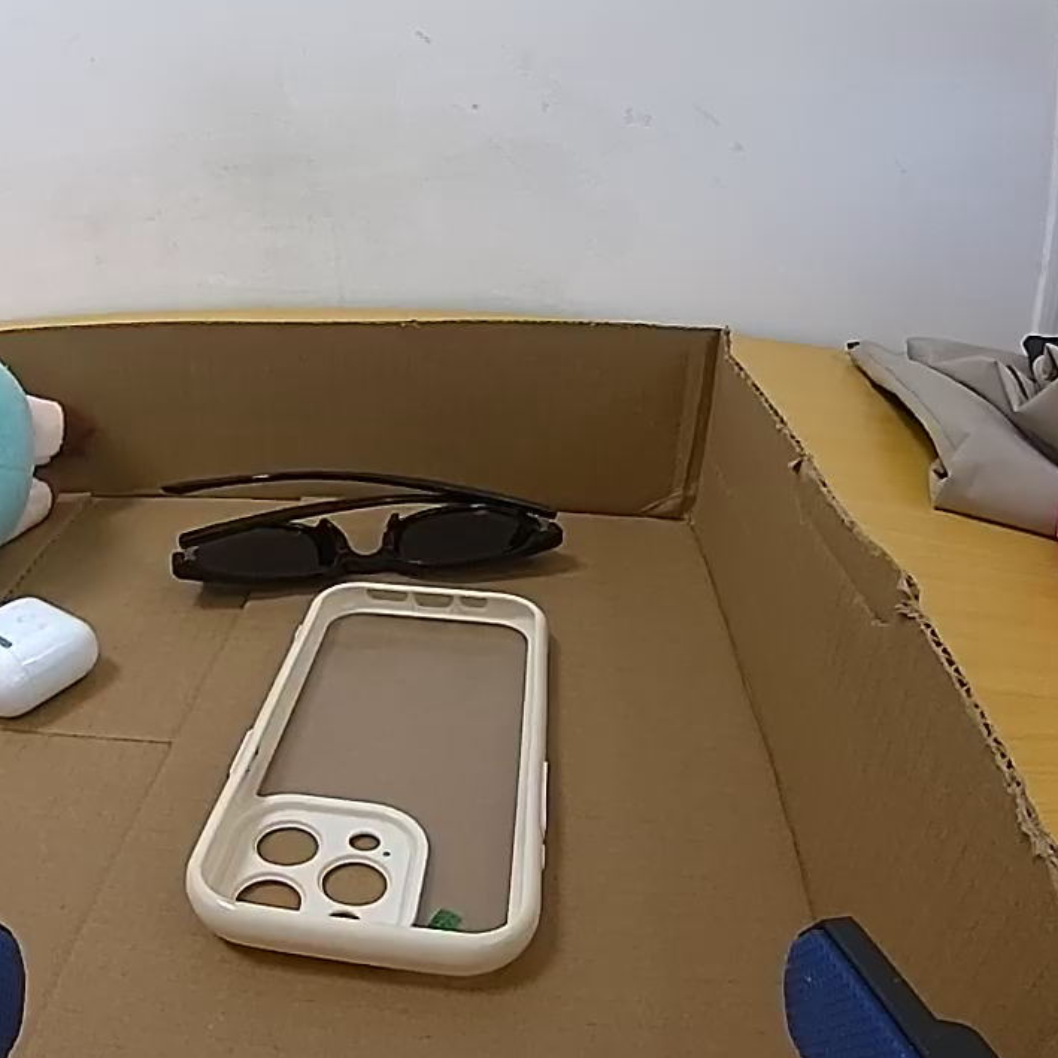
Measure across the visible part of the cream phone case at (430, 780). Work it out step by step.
True size ≈ 7.3 cm
Edge pixels: (233, 758), (546, 793)
Apparent size = √((546 − 233)² + (793 − 758)²) = 315 px
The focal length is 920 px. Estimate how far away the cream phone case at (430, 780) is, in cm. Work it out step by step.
Depth = focal length × true size / apparent size = 920 × 7.3 / 315 = 21.3 cm
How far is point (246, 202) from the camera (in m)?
0.701
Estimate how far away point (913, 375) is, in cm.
50.8
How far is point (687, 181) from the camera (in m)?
0.688
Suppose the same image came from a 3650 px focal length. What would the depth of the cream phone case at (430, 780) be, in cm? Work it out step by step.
Depth = focal length × true size / apparent size = 3650 × 7.3 / 315 = 84.6 cm
